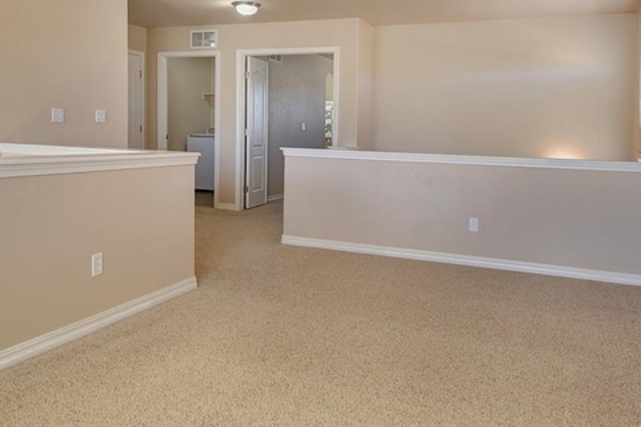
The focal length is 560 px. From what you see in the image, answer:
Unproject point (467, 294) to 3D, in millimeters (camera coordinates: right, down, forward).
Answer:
(1013, 559, 3961)

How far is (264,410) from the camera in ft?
7.16

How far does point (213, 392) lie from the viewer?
2308mm

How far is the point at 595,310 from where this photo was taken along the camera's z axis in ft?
12.1

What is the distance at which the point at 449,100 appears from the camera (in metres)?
6.85

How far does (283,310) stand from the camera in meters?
3.43

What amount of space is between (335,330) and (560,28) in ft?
16.2

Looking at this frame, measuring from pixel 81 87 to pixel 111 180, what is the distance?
2.07 m

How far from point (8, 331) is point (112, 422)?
2.68 feet

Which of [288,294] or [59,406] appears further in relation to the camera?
[288,294]

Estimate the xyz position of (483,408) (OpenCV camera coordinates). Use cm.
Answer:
(65, 78, 229)

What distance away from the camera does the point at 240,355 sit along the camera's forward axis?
107 inches

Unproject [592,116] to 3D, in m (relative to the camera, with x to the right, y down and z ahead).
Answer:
(2.97, -1.06, 6.33)

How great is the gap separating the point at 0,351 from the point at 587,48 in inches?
247

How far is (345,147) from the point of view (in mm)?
6130

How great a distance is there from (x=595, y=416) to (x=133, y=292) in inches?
95.3

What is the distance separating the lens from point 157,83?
732 centimetres

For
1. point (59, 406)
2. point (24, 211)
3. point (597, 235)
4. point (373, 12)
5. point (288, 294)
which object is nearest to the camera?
point (59, 406)

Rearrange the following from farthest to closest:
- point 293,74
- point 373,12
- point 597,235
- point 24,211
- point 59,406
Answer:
point 293,74
point 373,12
point 597,235
point 24,211
point 59,406

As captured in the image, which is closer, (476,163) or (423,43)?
(476,163)

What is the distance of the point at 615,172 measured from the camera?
172 inches

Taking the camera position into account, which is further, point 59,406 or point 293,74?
point 293,74

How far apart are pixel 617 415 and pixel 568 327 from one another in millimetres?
1104
